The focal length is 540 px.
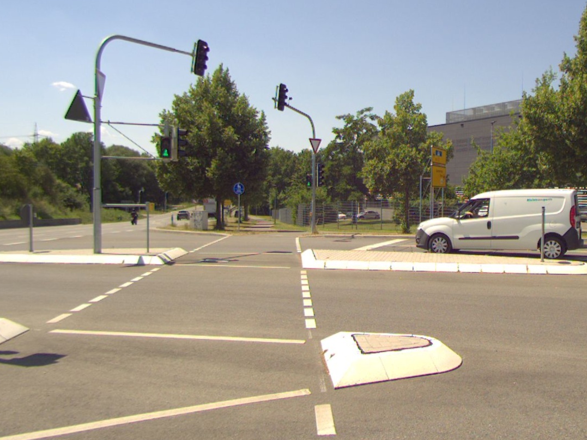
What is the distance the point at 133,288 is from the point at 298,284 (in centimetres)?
274

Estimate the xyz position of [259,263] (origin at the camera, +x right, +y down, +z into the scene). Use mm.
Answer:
(-755, 955, 12710)

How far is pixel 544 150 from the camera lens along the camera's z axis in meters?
21.3

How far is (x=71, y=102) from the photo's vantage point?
1383 cm

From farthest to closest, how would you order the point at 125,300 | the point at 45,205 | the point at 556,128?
1. the point at 45,205
2. the point at 556,128
3. the point at 125,300

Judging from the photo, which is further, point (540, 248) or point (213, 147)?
point (213, 147)

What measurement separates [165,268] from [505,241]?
28.2 ft

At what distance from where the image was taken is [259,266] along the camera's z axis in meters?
12.1

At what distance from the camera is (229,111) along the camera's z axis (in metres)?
39.5

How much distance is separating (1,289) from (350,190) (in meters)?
38.4

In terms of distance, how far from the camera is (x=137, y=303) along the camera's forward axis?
27.0 ft

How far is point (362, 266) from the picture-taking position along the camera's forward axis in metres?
11.9

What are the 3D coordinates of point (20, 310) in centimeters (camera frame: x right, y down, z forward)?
(-352, 114, 778)

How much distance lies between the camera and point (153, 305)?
7.96 meters

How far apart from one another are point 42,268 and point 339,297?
6.99 m

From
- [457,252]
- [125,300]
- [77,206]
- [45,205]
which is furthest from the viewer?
[77,206]

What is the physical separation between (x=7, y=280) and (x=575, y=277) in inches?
414

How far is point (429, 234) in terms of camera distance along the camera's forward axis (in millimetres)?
15065

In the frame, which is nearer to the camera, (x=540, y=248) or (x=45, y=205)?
(x=540, y=248)

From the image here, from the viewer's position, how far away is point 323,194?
2180 inches

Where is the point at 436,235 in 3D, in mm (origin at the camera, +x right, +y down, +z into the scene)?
(4053, 422, 14855)

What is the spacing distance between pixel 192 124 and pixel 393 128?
15.9m

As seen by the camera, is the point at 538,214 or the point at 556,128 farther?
the point at 556,128
